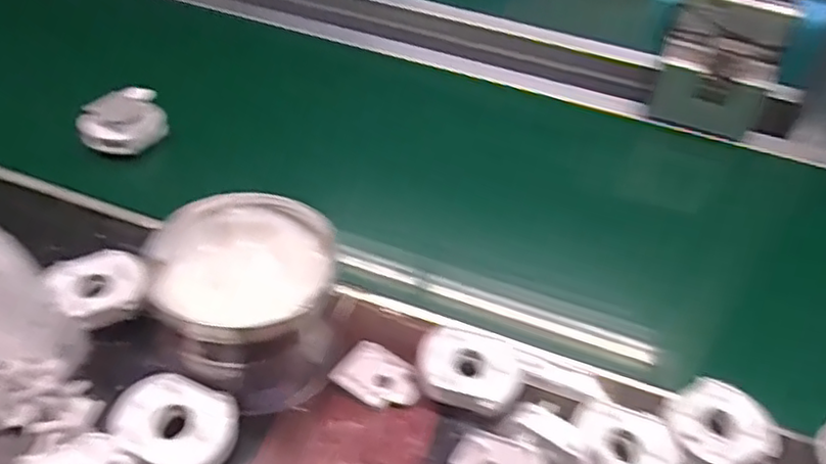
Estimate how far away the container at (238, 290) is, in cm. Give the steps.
Edge pixels: (244, 192), (244, 415)
Actual span ~ 16.4 cm
Apparent span = 415 - 192 = 223 px
Focal length ~ 660 px
Distance from the camera = focal length * actual span / apparent span = 660 * 16.4 / 223 = 48.5 cm
